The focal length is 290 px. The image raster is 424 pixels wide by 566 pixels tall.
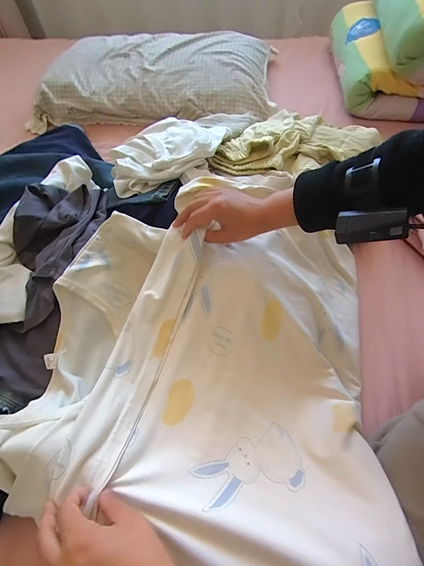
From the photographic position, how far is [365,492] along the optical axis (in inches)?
11.05

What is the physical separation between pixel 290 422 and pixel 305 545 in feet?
0.448

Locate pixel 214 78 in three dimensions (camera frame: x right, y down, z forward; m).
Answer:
(0.006, -0.584, 0.828)

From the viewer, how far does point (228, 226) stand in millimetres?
409

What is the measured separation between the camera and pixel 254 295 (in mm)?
426

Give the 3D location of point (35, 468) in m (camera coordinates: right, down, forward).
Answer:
(-0.193, 0.202, 0.318)

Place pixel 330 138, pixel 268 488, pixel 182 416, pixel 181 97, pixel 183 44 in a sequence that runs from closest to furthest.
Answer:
1. pixel 268 488
2. pixel 182 416
3. pixel 330 138
4. pixel 181 97
5. pixel 183 44

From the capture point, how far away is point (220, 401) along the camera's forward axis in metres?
0.394

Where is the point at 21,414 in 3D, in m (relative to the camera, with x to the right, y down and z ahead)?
(-0.223, 0.155, 0.340)

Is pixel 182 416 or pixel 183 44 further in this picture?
pixel 183 44

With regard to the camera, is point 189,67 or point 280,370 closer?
point 280,370

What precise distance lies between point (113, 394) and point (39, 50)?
1.649 m

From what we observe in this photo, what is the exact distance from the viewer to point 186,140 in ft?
1.746

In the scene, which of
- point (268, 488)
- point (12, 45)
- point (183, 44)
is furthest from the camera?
point (12, 45)

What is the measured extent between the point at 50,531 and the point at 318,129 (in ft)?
2.509

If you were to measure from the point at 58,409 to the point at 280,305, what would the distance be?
1.055ft

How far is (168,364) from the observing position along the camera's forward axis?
41.3 cm

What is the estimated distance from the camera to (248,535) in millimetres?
271

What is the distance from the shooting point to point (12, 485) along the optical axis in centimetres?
32.3

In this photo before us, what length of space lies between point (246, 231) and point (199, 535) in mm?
347

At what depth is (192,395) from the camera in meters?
0.395

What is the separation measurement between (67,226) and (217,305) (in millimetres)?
284

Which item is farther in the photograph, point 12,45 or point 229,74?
point 12,45
